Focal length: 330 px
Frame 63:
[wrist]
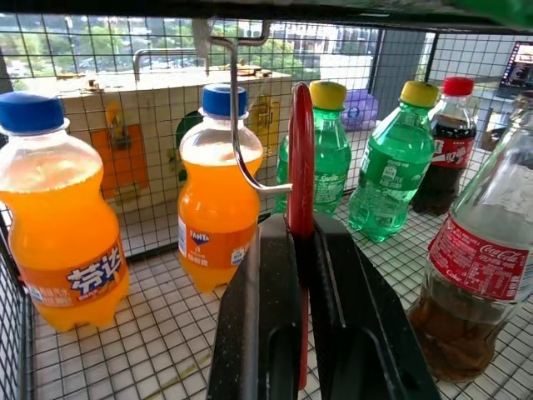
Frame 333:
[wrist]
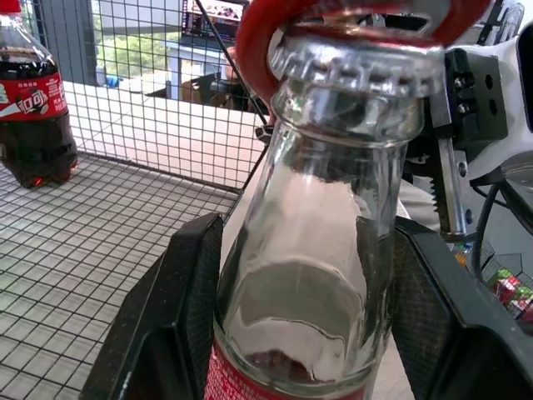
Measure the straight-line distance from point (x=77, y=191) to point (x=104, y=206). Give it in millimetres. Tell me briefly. About 40 mm, straight-line.
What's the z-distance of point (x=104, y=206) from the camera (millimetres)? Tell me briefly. That's 306 mm.
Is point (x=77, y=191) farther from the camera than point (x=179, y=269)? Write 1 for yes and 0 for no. 1
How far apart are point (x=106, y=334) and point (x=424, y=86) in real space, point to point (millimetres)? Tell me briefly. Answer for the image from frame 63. About 336 mm.
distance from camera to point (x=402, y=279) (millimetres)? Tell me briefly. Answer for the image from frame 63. 308 mm from the camera.
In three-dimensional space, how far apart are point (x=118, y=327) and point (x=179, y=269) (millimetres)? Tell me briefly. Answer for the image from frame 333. Close to 16 mm.
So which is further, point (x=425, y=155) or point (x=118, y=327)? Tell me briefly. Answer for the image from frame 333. Point (x=425, y=155) is deeper.
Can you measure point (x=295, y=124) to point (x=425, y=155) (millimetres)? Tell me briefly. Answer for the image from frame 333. My estimate is 90 mm.
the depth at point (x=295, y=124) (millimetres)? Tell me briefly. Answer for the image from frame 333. 71 mm or so.
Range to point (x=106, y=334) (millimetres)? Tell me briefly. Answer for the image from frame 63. Somewhere near 239 mm.
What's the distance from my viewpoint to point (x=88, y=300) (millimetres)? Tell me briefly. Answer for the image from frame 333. I'd estimate 216 mm.
